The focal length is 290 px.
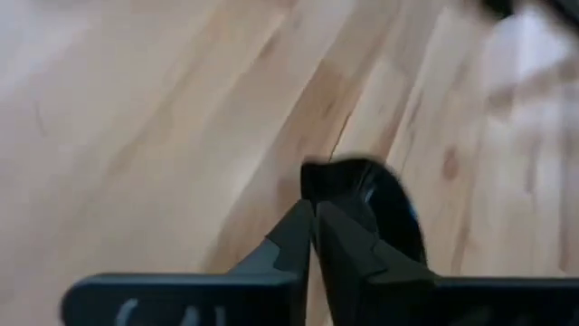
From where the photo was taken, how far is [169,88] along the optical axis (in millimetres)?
189

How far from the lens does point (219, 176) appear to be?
185 millimetres

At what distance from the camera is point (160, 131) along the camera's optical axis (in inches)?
7.04

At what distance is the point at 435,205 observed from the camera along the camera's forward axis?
25.2 cm

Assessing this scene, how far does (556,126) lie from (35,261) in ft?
1.75

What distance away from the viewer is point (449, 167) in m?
0.27

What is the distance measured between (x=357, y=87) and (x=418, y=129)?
7.1cm

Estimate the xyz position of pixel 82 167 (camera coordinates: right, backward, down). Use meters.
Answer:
(-0.113, -0.157, 0.001)

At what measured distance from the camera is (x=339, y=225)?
8.3cm

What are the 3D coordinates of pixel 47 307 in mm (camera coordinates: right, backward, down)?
(-114, -136, 66)

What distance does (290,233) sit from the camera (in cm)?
7.6

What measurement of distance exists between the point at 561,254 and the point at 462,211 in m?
0.14

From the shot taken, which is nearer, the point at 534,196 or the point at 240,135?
the point at 240,135

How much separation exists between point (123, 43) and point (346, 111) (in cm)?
16.6

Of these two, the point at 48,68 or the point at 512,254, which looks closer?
the point at 48,68

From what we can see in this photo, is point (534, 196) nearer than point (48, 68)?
No

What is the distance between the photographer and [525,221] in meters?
0.29

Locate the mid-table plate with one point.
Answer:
(371, 194)
